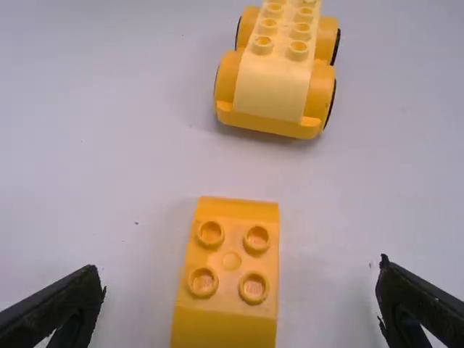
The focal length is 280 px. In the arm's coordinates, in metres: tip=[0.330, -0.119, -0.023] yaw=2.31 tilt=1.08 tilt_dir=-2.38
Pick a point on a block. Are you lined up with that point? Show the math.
Block: pixel (232, 264)
Where the gripper would land if it went straight down: (239, 279)
Error right in the picture ≈ -0.002 m
Error up in the picture ≈ 0.002 m
Picture right, in the arm's axes = (cos(yaw), sin(yaw)) = (cos(2.31), sin(2.31)) = (-0.674, 0.739)
Picture up, in the arm's axes = (-sin(yaw), cos(yaw)) = (-0.739, -0.674)
Move = error right × picture right + error up × picture up = -0.002 × (-0.674, 0.739) + 0.002 × (-0.739, -0.674) = (0.000, -0.003) m
New position = tip + move = (0.330, -0.119) + (0.000, -0.003) = (0.330, -0.122) m
Distance to move = √(0.000² + (-0.003)²) = 0.003 m
Lined up (within 0.02 m)? 0.003 < 0.02, so yes
